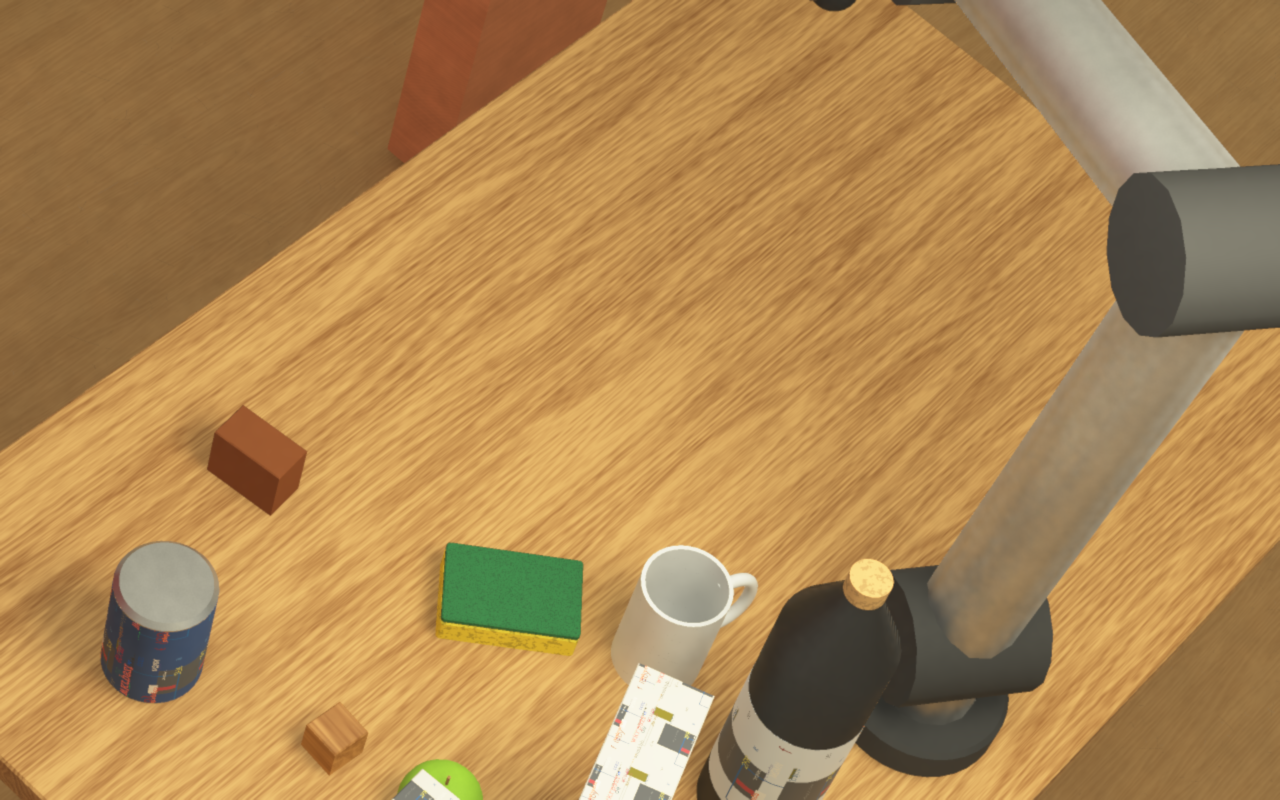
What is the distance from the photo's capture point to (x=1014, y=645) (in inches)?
89.89

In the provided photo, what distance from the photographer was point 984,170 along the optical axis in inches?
107.97

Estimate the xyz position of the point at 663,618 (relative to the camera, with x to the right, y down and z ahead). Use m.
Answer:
(0.017, 0.158, 2.278)

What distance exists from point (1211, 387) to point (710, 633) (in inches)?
23.20

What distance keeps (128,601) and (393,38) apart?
5.744ft

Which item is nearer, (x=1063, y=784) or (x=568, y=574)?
(x=568, y=574)

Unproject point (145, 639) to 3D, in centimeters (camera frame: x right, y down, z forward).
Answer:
(-34.4, 16.6, 218.6)

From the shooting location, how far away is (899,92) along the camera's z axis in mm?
2773

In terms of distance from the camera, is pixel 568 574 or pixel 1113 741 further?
pixel 1113 741

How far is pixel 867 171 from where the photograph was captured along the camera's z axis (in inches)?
106.73

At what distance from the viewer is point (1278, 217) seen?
186.0 centimetres

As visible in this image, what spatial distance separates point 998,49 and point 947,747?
55.5 cm

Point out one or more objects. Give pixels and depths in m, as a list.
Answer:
- can (159, 621): 2.173 m
- sponge (509, 599): 2.343 m

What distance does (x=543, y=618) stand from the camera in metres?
2.34

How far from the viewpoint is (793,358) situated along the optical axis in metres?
2.57

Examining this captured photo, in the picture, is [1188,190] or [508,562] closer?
[1188,190]

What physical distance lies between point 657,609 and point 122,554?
0.40 metres

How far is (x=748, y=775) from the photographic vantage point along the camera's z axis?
7.315 feet
